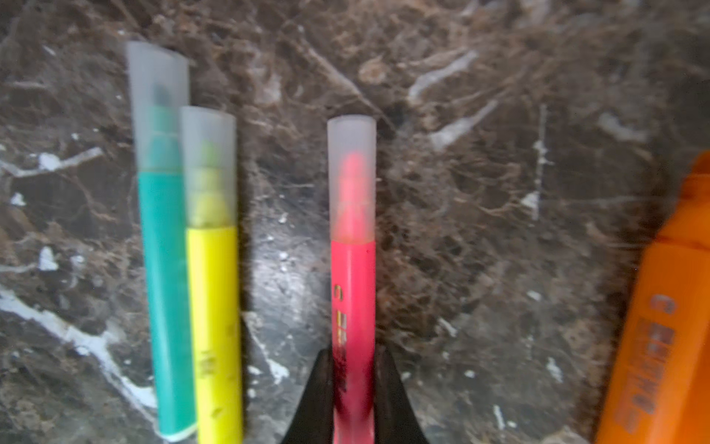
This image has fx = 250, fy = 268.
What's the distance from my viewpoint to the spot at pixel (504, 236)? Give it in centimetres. 8.6 centimetres
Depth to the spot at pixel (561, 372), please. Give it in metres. 0.091 metres
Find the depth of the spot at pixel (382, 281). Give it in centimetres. 9.3 centimetres
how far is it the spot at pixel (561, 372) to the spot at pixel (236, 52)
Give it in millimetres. 158 millimetres
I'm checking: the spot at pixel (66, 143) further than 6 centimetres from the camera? yes
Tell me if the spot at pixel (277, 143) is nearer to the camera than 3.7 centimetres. no
